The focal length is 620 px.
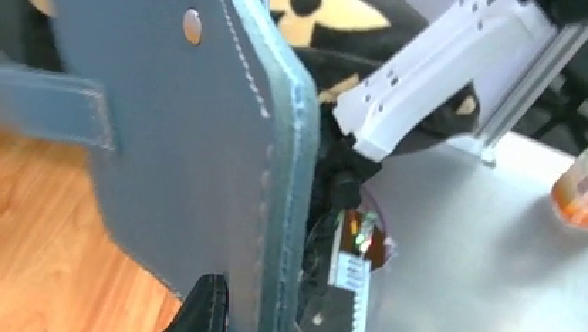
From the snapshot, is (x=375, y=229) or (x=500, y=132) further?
(x=500, y=132)

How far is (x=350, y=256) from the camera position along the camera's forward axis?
702mm

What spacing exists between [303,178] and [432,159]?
2.745 ft

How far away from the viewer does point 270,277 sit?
79mm

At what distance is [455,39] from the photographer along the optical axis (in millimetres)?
544

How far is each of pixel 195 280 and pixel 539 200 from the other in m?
0.854

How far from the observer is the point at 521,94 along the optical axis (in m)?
0.889

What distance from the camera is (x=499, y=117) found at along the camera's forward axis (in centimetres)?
92.4

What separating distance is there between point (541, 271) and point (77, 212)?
0.582m

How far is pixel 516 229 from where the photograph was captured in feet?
2.779

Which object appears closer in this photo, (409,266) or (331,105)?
(331,105)

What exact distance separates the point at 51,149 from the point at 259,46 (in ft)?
2.047

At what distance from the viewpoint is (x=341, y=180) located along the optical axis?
1.964 ft

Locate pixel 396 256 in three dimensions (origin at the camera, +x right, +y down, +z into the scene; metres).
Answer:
(0.120, 0.107, 0.730)

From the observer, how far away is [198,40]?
10.8cm

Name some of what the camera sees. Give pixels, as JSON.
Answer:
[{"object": "card holder", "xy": [202, 126]}]

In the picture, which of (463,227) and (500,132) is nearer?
(463,227)

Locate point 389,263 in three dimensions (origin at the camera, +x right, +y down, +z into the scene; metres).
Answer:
(0.110, 0.114, 0.718)
